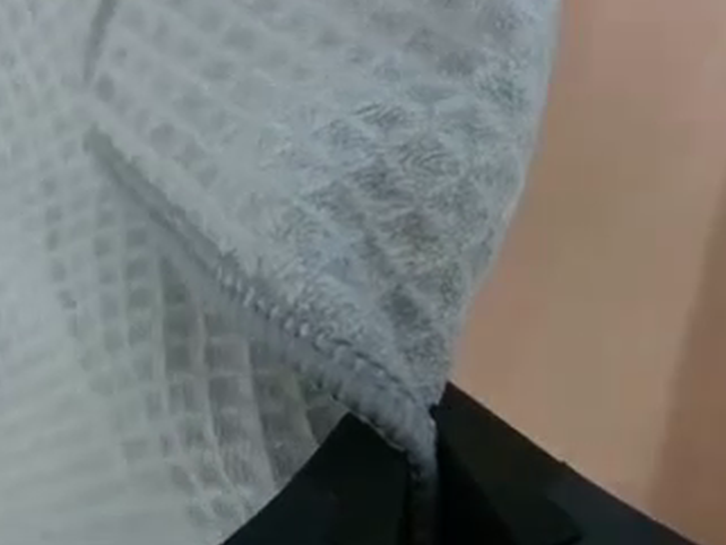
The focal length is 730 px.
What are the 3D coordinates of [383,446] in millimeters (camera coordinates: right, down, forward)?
(2, 19, 80)

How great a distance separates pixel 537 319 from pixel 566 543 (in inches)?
5.40

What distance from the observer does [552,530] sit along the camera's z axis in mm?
62

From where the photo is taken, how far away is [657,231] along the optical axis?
191 millimetres

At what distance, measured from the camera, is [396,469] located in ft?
0.244

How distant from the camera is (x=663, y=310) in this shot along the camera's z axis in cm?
19.5

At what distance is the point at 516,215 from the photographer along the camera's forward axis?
187 mm

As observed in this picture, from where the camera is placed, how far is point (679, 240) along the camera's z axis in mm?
192

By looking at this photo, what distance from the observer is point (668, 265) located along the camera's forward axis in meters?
0.193

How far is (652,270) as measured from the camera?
193mm

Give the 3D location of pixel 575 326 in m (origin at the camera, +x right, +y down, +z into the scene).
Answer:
(0.055, 0.014, 0.194)

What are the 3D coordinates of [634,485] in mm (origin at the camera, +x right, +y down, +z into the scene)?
(75, 59, 204)

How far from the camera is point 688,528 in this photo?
0.681 ft

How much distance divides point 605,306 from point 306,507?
0.146 meters
